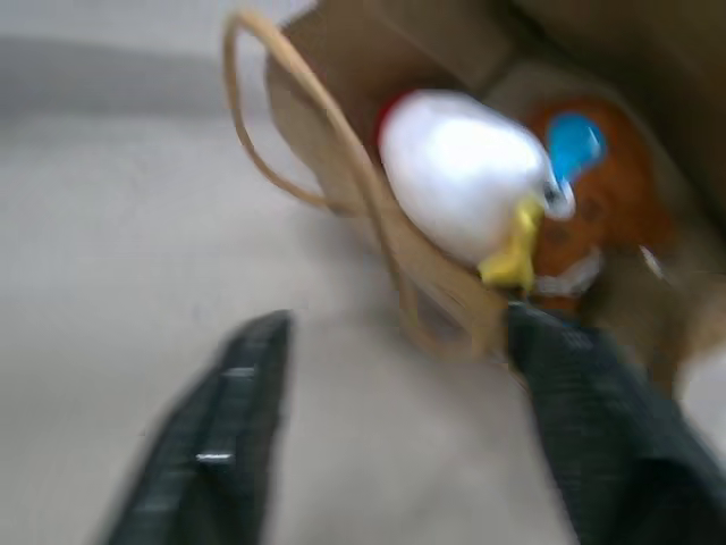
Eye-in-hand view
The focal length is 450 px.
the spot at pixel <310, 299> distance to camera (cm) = 20
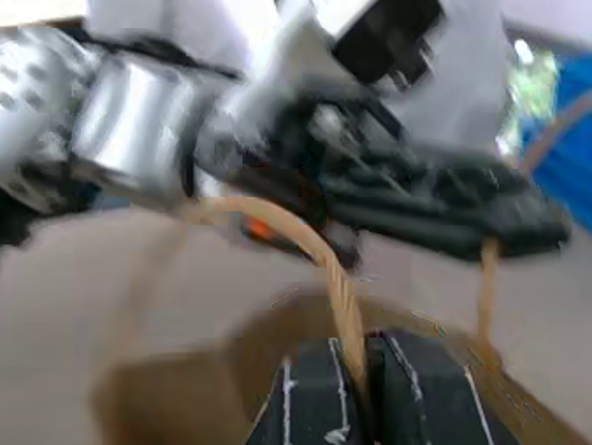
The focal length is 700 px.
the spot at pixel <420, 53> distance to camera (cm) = 26
